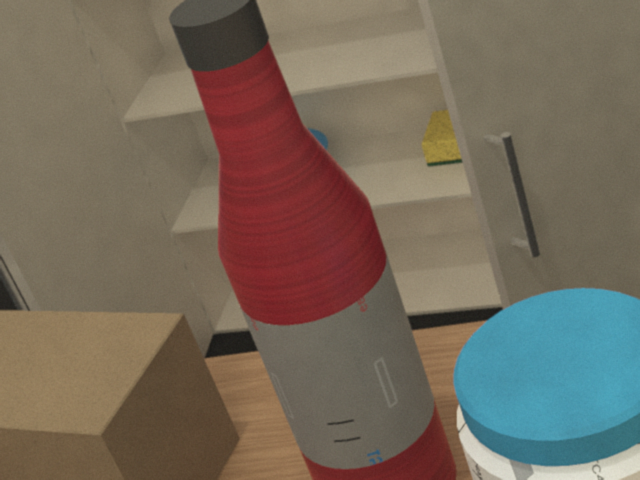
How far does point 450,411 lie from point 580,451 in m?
0.196

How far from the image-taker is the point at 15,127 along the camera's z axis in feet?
5.070

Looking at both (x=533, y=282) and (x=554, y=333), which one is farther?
(x=533, y=282)

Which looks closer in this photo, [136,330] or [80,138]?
[136,330]

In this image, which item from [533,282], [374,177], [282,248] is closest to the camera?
[282,248]

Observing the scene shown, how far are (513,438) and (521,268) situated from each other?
1077mm

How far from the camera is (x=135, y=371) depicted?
21.06 inches

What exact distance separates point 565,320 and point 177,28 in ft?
0.528

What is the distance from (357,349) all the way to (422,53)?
50.43 inches

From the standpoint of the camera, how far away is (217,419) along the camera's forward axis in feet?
1.918

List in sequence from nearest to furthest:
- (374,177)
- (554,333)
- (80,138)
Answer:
(554,333)
(80,138)
(374,177)

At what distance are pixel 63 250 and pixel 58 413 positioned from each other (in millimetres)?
1111

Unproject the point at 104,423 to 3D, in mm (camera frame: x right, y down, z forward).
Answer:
(-87, 74, 512)

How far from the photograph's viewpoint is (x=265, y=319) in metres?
0.470

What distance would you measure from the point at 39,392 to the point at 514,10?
90.9 cm

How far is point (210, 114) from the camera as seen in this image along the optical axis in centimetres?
44.0

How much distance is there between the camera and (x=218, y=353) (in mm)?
1996

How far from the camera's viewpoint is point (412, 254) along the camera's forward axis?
2.051 m

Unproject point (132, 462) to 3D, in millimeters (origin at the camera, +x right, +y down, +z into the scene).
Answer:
(-78, 92, 526)

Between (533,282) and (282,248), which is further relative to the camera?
(533,282)

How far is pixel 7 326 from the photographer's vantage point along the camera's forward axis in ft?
1.951

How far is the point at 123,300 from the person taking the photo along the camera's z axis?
1.754 m

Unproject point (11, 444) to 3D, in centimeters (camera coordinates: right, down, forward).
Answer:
(-13.0, 8.6, 53.7)
